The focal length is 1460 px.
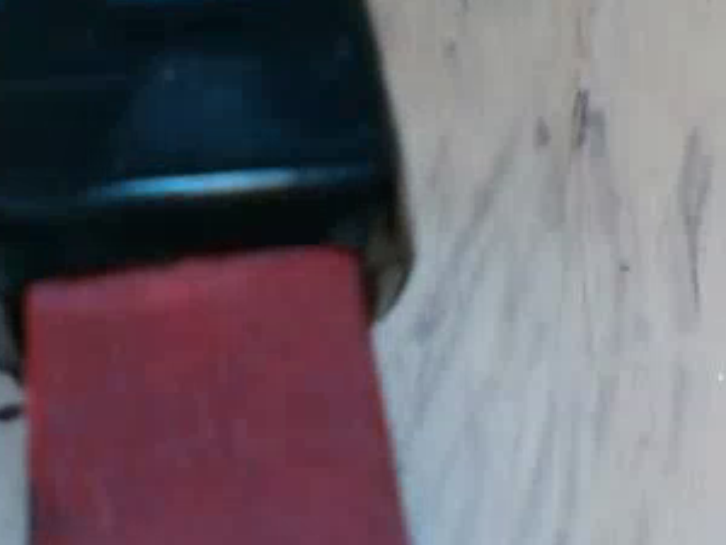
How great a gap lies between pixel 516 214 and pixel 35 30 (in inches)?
8.01

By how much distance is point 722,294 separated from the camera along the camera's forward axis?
279 millimetres

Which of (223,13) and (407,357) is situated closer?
(223,13)

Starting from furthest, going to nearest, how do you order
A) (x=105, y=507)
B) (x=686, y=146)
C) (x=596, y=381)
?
1. (x=686, y=146)
2. (x=596, y=381)
3. (x=105, y=507)

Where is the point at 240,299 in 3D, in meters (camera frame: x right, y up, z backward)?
(-0.007, -0.002, -0.082)

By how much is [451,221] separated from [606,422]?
0.155 feet

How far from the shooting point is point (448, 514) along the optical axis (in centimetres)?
25.8

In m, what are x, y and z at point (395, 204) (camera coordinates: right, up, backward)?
(0.002, 0.004, -0.085)

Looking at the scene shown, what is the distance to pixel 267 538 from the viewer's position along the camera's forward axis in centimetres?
7.5

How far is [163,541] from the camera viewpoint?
0.246ft

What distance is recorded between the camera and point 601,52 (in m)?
0.30

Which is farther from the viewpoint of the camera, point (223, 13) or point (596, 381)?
point (596, 381)

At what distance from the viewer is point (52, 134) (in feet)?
0.27

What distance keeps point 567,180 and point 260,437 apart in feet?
0.71

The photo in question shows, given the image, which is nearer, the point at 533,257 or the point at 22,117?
the point at 22,117

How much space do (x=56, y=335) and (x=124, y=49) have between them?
18 millimetres

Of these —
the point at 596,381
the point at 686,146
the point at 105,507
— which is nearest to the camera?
the point at 105,507

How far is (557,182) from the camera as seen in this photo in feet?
0.94

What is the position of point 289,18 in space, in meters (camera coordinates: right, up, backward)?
(-0.004, 0.015, -0.088)

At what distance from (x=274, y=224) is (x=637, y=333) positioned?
20.0 centimetres

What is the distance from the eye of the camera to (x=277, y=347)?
0.08m

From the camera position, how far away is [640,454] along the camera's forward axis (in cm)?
26.5
